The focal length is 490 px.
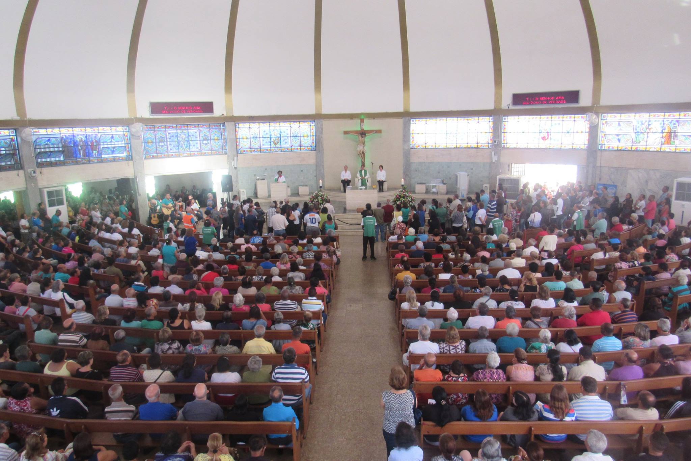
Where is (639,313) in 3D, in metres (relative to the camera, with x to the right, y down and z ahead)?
(5.26, 1.49, 8.85)

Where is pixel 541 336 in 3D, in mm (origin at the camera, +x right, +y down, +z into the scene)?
(2532, 1367, 6395)

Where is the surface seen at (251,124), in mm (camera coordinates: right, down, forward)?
(-4070, -4557, 21312)

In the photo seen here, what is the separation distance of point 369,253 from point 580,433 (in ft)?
31.4

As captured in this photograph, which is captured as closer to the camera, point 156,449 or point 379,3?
point 156,449

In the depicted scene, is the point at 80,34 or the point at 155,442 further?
the point at 80,34

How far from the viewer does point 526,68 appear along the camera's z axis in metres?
18.8

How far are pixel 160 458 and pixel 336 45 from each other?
59.2 feet

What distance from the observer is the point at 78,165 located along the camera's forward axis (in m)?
17.3

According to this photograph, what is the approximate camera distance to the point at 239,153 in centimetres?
2127

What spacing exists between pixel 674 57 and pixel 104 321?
17388 mm

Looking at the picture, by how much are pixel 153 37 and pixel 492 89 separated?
42.8 ft

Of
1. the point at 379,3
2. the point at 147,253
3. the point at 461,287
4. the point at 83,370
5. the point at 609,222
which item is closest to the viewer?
the point at 83,370

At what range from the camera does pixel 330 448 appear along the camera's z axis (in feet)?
19.1

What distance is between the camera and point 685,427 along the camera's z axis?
4.85 metres

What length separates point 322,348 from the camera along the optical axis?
27.3 ft

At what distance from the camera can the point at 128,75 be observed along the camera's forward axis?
18266 millimetres

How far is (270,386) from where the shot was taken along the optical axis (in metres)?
5.64

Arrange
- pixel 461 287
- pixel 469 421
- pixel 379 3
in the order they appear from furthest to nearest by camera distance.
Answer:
pixel 379 3 > pixel 461 287 > pixel 469 421

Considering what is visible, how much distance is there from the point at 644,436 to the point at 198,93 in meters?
19.0

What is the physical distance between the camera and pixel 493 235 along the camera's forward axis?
43.2 ft

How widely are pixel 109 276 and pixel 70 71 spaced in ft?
34.1

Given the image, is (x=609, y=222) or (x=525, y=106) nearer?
(x=609, y=222)
